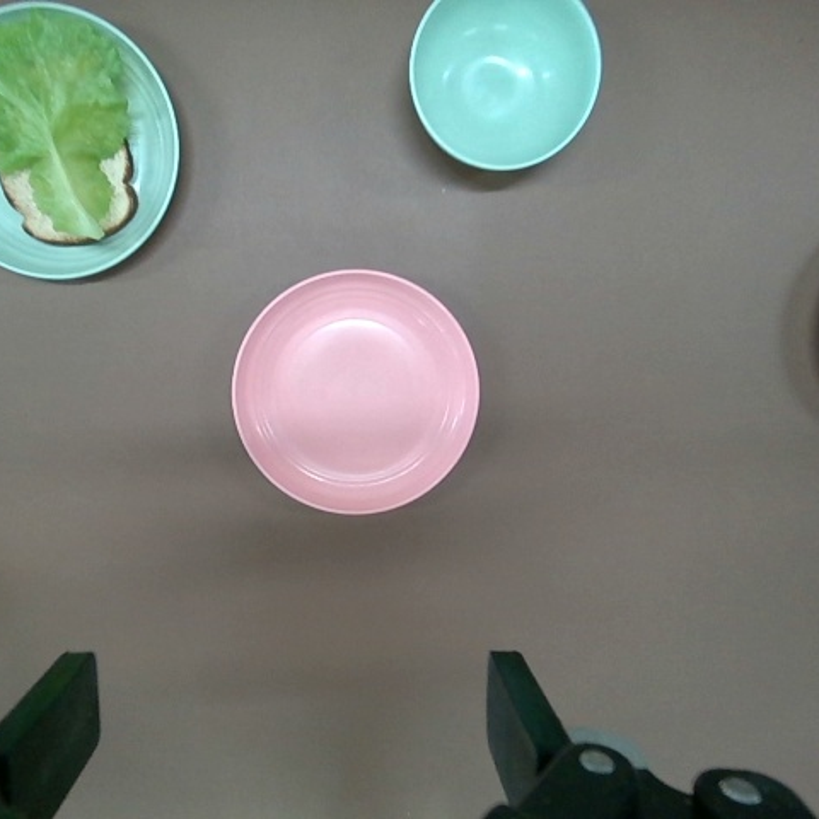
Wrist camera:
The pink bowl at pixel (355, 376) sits 0.40 meters from the gripper's fingertips.
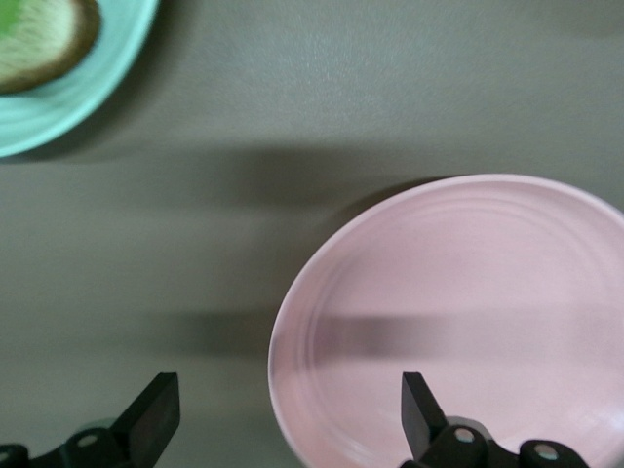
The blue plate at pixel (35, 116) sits 0.16 meters from the gripper's fingertips.
